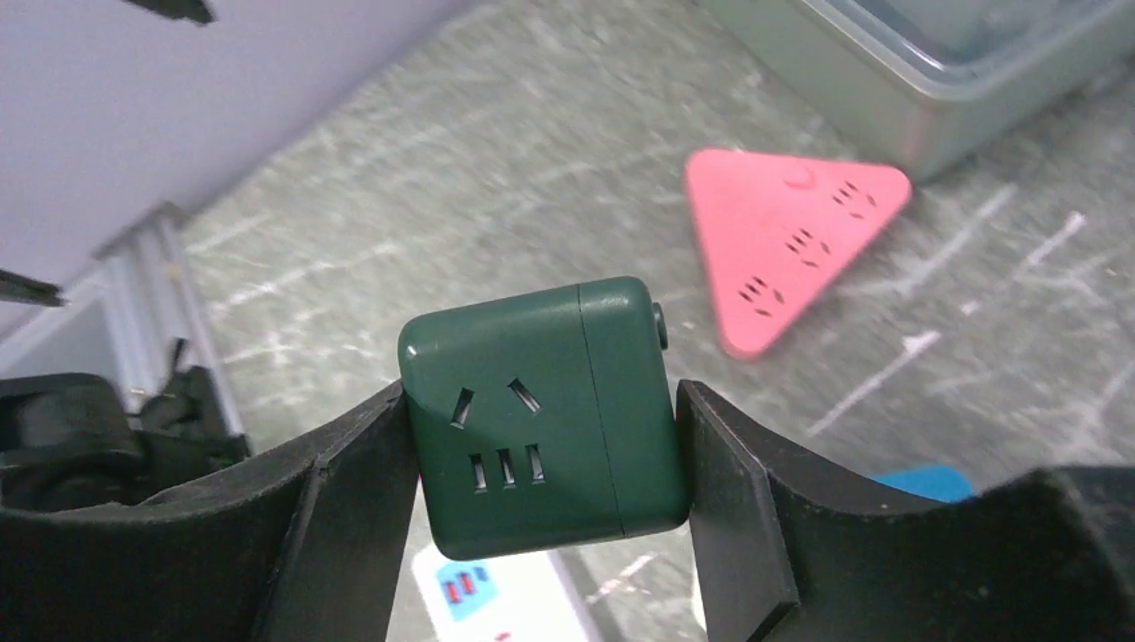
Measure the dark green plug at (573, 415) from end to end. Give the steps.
Actual span ≈ 5.4 cm
Endpoints: (417, 443), (669, 399)
Span in pixels = √((669 - 417)² + (443 - 399)²) = 256 px
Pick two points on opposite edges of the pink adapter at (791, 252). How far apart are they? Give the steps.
Actual span ≈ 11.2 cm
Endpoints: (784, 331), (801, 158)
Span in pixels = √((801 - 784)² + (331 - 158)²) = 174 px
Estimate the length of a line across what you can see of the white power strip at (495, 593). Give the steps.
Actual span ≈ 9.5 cm
Endpoints: (420, 593), (577, 593)
Span in pixels = 577 - 420 = 157 px
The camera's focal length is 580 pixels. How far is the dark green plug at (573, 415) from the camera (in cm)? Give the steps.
Depth = focal length · actual span / span in pixels = 580 · 5.4 / 256 = 12.2 cm
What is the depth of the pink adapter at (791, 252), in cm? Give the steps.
Depth = focal length · actual span / span in pixels = 580 · 11.2 / 174 = 37.3 cm
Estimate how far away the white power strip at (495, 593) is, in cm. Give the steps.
Depth = focal length · actual span / span in pixels = 580 · 9.5 / 157 = 35.1 cm
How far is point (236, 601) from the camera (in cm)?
6.6
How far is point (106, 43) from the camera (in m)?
0.46
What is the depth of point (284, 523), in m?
0.08
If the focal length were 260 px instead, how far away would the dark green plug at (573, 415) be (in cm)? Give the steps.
Depth = focal length · actual span / span in pixels = 260 · 5.4 / 256 = 5.5 cm
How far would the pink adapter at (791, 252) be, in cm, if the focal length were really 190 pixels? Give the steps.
Depth = focal length · actual span / span in pixels = 190 · 11.2 / 174 = 12.2 cm
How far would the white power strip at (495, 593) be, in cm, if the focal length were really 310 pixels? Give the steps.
Depth = focal length · actual span / span in pixels = 310 · 9.5 / 157 = 18.8 cm
